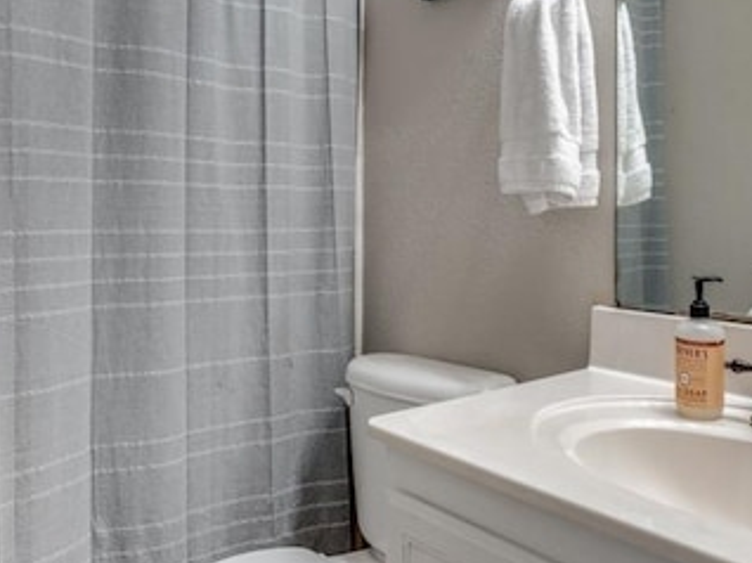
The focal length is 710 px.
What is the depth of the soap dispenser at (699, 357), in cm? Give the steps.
Opposite edges: (699, 275), (699, 420)
True span ≈ 20.0 cm
Span in the image = 420 − 275 = 145 px
Distance from the camera = focal length × true span / span in the image = 710 × 20.0 / 145 = 97.9 cm
